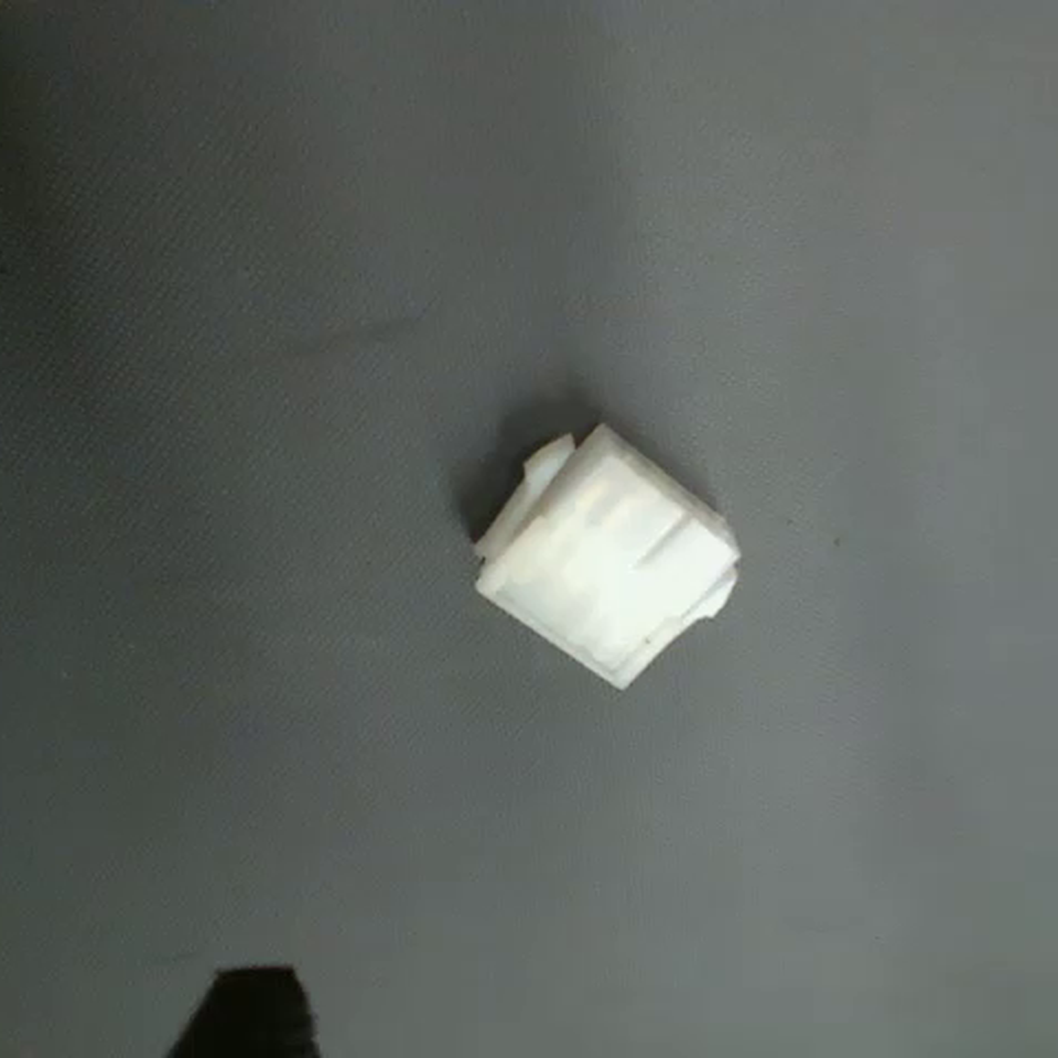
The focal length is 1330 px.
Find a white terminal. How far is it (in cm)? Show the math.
Pixel: (605, 554)
Edge pixels: (515, 490), (700, 620)
Size in pixels = √((700 - 515)² + (620 - 490)²) = 226 px
True size ≈ 3.0 cm
Depth = focal length × true size / size in pixels = 1330 × 3.0 / 226 = 17.7 cm
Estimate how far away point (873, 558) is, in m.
0.186
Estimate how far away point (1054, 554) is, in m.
0.191
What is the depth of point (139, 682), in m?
0.176
